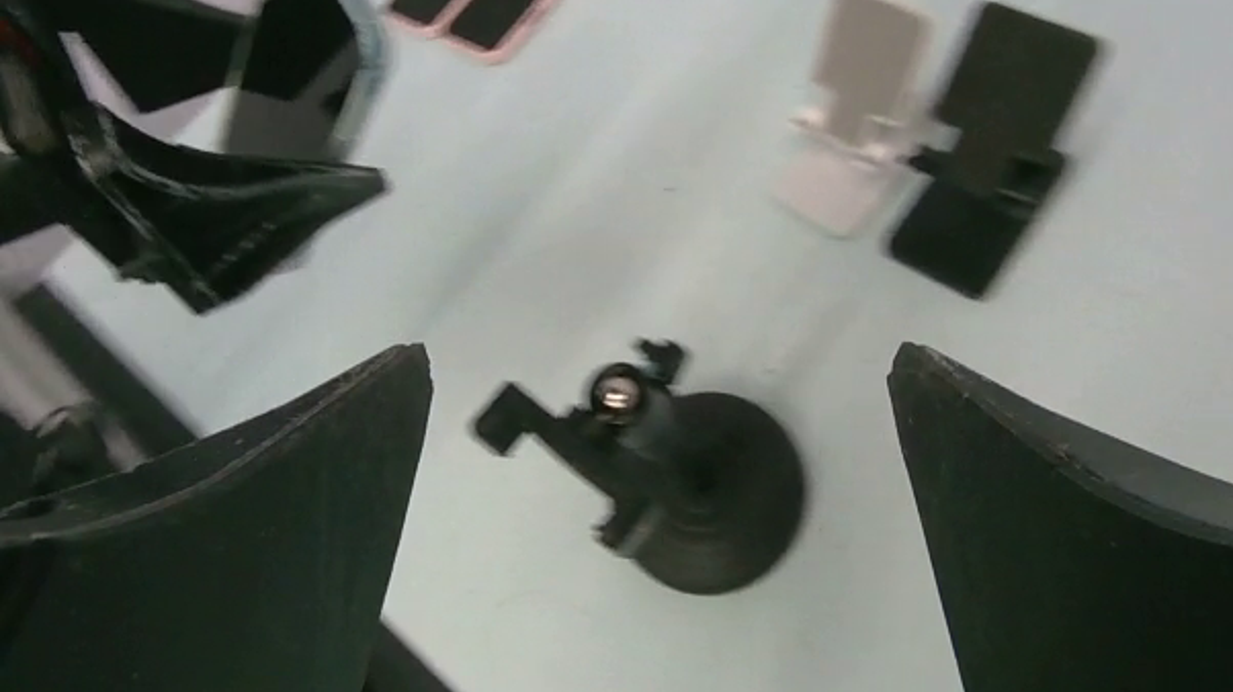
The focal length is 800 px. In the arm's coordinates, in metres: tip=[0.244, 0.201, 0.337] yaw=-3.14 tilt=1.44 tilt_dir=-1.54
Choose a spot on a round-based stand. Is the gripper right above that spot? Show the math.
Round-based stand: at (711, 543)
Where the gripper would land: (806, 613)
Offset right in the image ≈ -0.047 m
Offset up in the image ≈ 0.035 m
Image right, in the arm's axes = (cos(yaw), sin(yaw)) = (cos(-3.14), sin(-3.14)) = (-1.000, -0.002)
Image up, in the arm's axes = (-sin(yaw), cos(yaw)) = (0.002, -1.000)
Move = offset right × image right + offset up × image up = -0.047 × (-1.000, -0.002) + 0.035 × (0.002, -1.000) = (0.047, -0.035) m
Goal = tip + move = (0.244, 0.201) + (0.047, -0.035) = (0.291, 0.166) m
Distance to move = √(0.047² + (-0.035)²) = 0.059 m
Lined up (within 0.02 m)? 0.059 ≥ 0.02, so no
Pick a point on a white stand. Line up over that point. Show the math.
White stand: at (871, 50)
Where the gripper would land: (806, 613)
Offset right in the image ≈ 0.071 m
Offset up in the image ≈ 0.278 m
Image right, in the arm's axes = (cos(yaw), sin(yaw)) = (cos(-3.14), sin(-3.14)) = (-1.000, -0.002)
Image up, in the arm's axes = (-sin(yaw), cos(yaw)) = (0.002, -1.000)
Move = offset right × image right + offset up × image up = 0.071 × (-1.000, -0.002) + 0.278 × (0.002, -1.000) = (-0.070, -0.278) m
Goal = tip + move = (0.244, 0.201) + (-0.070, -0.278) = (0.174, -0.077) m
Distance to move = √((-0.070)² + (-0.278)²) = 0.287 m
Lined up before the move (within 0.02 m)? 0.287 ≥ 0.02, so no
